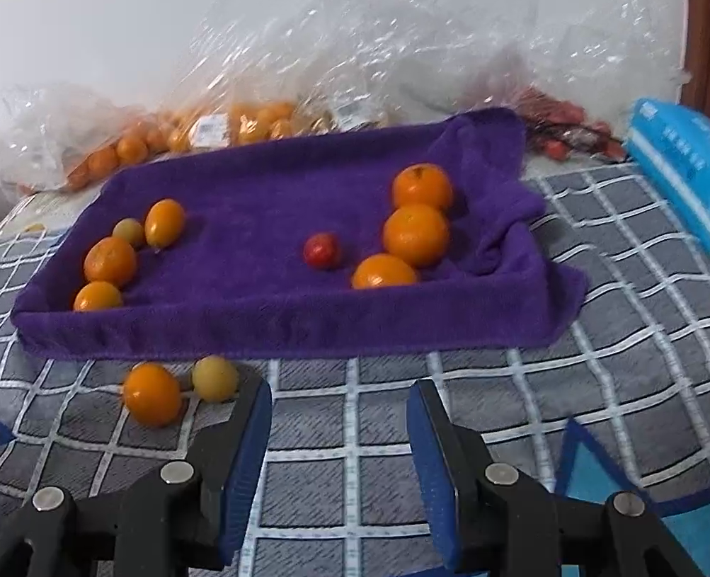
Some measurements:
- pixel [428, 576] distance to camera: 13.8 cm.
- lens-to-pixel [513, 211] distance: 24.6 cm.
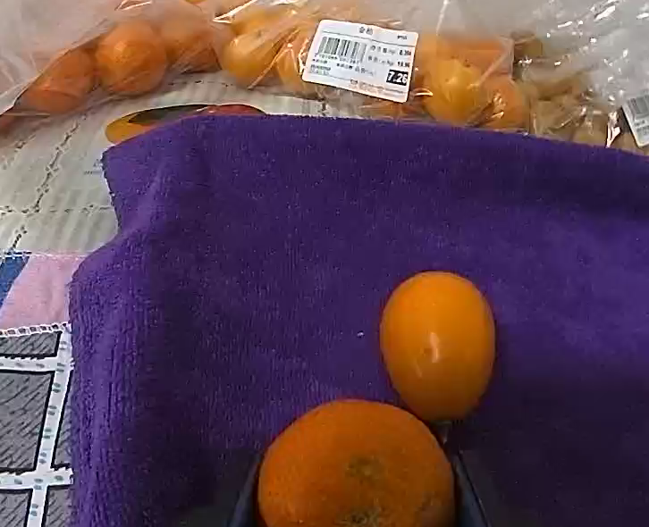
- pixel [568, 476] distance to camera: 13.6 cm.
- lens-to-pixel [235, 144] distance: 18.3 cm.
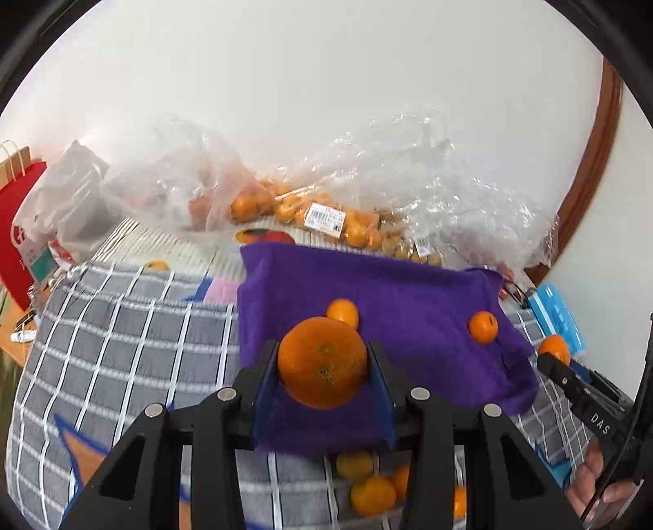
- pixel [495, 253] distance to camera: 35.9 cm.
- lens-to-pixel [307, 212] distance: 36.0 cm.
